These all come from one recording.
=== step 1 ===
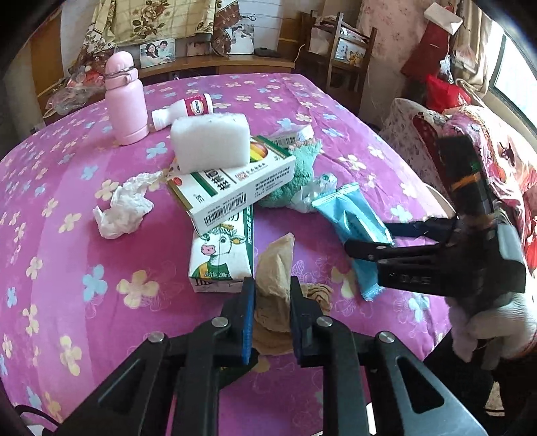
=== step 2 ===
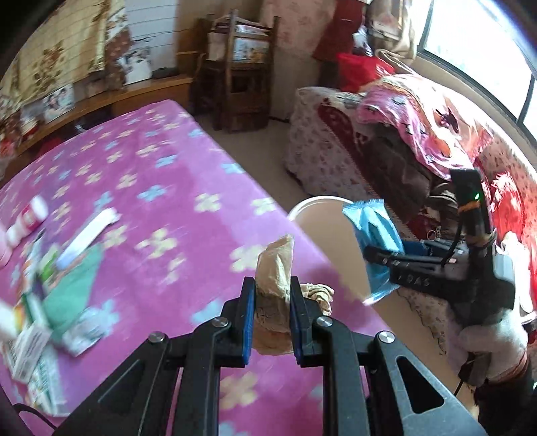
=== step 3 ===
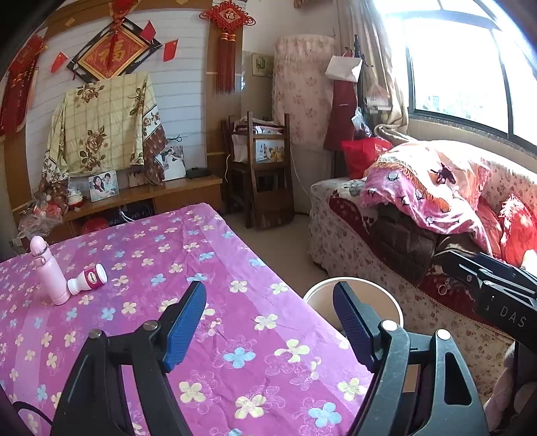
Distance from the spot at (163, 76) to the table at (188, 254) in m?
about 1.650 meters
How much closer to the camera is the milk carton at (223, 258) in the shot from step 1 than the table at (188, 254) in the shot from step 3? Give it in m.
0.361 meters
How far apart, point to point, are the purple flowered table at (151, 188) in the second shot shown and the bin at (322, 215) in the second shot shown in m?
about 0.390 meters
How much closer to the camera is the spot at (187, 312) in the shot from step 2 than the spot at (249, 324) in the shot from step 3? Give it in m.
0.126 meters
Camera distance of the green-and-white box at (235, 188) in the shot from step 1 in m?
about 0.149 meters
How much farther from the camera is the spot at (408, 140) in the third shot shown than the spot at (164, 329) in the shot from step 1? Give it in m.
0.846 meters
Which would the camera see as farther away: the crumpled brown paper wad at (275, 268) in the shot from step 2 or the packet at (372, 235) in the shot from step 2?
the packet
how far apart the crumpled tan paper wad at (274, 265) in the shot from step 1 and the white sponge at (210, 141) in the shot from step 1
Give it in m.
about 0.098 meters
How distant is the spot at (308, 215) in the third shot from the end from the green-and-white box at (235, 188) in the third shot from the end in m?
about 0.110 meters
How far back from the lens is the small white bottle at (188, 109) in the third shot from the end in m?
about 0.293 meters
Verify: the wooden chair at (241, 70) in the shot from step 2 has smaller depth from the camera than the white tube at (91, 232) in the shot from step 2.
no
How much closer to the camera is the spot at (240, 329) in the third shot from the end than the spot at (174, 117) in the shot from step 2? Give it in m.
0.396 meters
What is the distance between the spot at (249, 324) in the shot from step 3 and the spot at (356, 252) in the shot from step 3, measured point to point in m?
about 0.678 meters
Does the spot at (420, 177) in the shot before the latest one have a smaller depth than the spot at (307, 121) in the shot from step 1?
no
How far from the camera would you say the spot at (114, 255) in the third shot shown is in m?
about 0.487 meters
